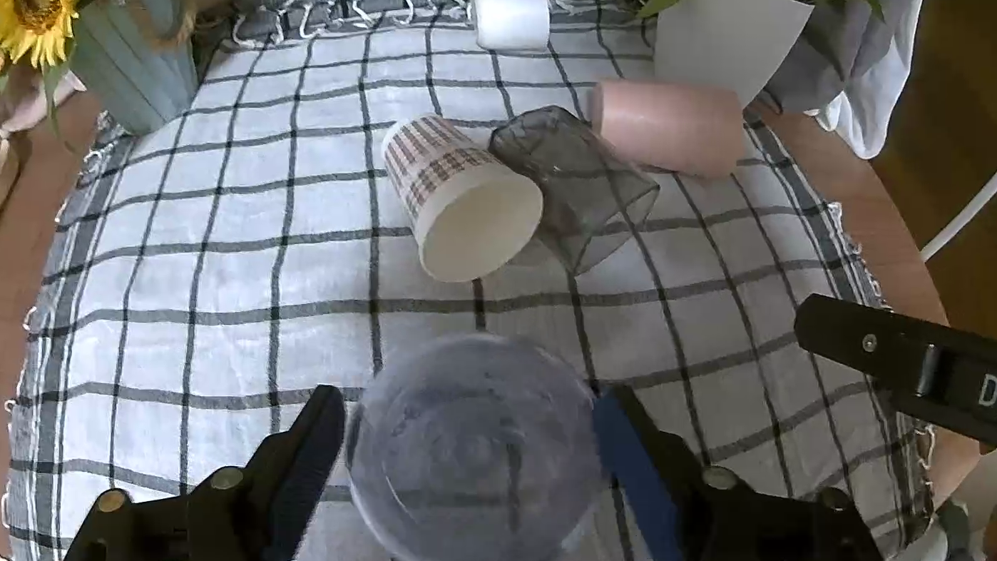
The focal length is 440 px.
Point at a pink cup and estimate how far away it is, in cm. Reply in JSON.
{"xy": [667, 125], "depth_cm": 27.3}
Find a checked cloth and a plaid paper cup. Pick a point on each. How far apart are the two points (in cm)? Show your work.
Checked cloth: at (228, 257), depth ≈ 26.0 cm
Plaid paper cup: at (460, 196), depth ≈ 20.7 cm
Offset in the image plane ≈ 15.9 cm
Depth offset = 26.0 − 20.7 = 5.3 cm
Distance = √(offset in the image plane² + depth offset²) = √(15.9² + 5.3²) = 16.8 cm
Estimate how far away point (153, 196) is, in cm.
28.5
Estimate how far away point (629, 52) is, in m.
0.41
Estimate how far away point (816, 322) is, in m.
0.11
